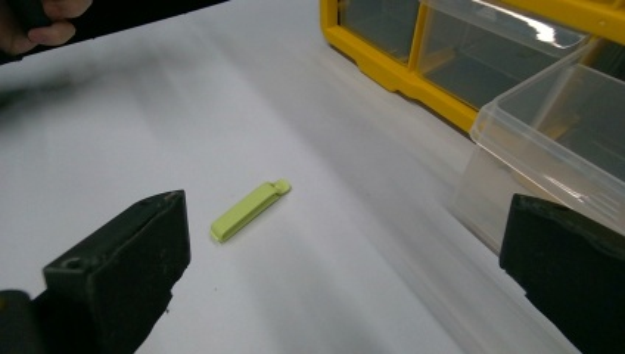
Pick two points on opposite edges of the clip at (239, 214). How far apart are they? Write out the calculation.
Actual span ≈ 6.8 cm
Opposite edges: (212, 237), (284, 180)
Apparent span = sqrt((284 - 212)^2 + (237 - 180)^2) = 92 px
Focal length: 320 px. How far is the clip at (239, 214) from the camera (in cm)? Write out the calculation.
Depth = focal length * actual span / apparent span = 320 * 6.8 / 92 = 23.7 cm
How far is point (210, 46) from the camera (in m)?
0.405
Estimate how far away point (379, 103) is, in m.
0.311
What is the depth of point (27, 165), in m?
0.286
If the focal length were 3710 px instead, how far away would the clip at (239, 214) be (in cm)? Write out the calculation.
Depth = focal length * actual span / apparent span = 3710 * 6.8 / 92 = 274.2 cm
